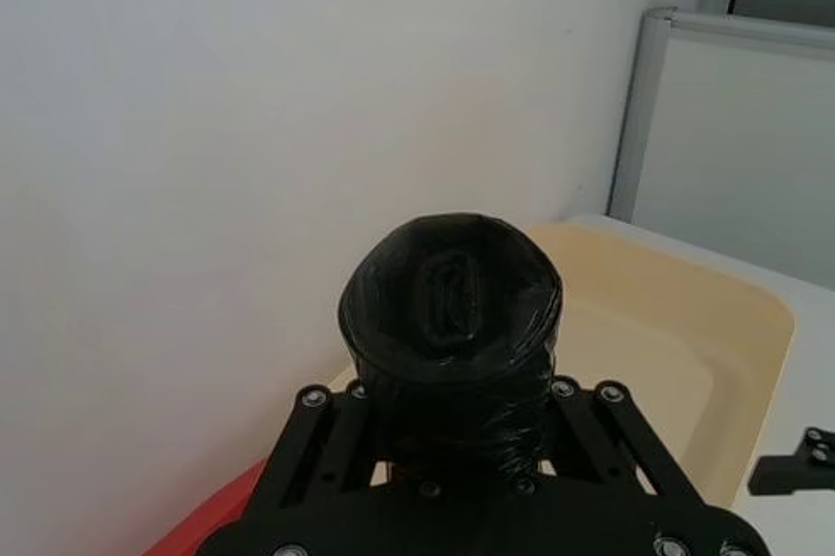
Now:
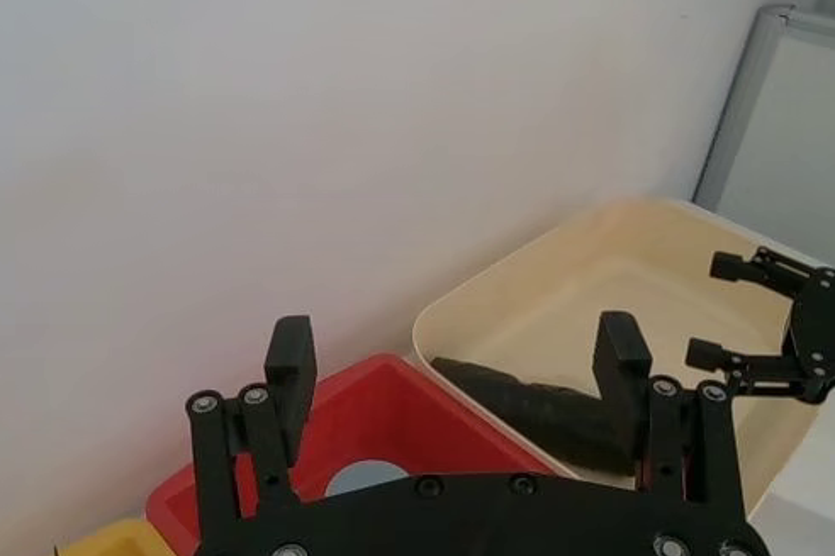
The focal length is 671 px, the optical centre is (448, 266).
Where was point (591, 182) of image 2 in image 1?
[496, 211]
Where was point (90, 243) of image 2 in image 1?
out of view
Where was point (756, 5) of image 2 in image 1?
[639, 11]
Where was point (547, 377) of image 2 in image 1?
hidden
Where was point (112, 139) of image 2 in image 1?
out of view
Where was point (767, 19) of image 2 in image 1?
[653, 23]
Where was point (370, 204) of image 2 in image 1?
[242, 281]
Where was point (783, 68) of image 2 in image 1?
[675, 69]
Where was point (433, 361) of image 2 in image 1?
hidden
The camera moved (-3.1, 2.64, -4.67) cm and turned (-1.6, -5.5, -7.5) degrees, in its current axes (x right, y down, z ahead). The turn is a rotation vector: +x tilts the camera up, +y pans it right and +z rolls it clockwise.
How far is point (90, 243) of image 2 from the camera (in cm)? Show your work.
Match in image 1: out of view, so can't triangulate
Depth ≈ 31.5 cm
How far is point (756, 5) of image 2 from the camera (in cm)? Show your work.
Match in image 1: (639, 11)
Lens distortion: small
Without the rotation = (639, 11) rotated by (1.6, 5.5, 7.5) degrees = (748, 13)
Disparity in x = 748 − 756 = -8 px, too small to triangulate
Depth ≈ 81.6 cm
